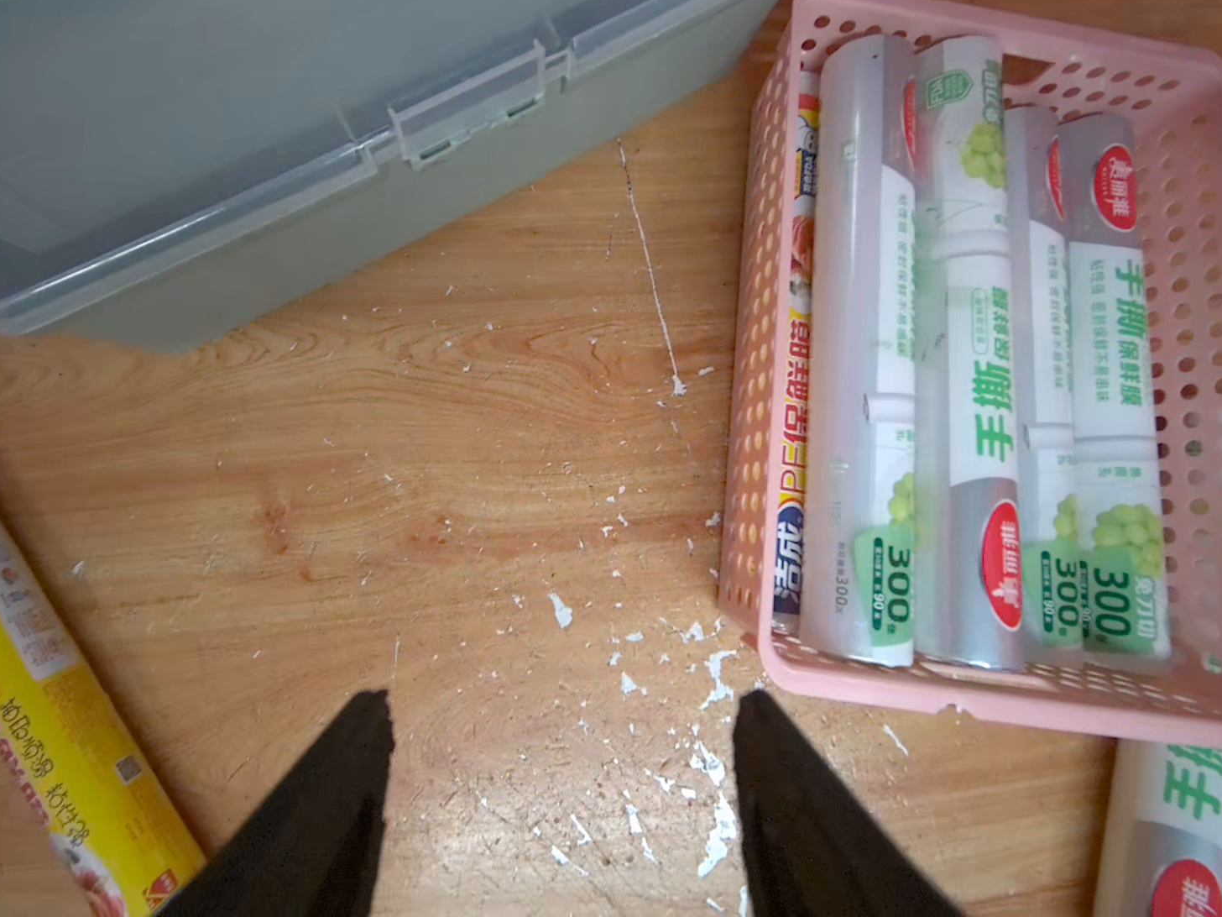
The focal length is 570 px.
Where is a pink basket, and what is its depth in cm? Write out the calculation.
Pixel: (1208, 481)
Edges: (1008, 722), (1056, 23)
Apparent span = sqrt((1056 - 1008)^2 + (722 - 23)^2) = 701 px
True span ≈ 34.0 cm
Depth = focal length * true span / apparent span = 570 * 34.0 / 701 = 27.6 cm
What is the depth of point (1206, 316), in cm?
30.6
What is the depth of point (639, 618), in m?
0.321
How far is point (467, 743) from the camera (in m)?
0.304
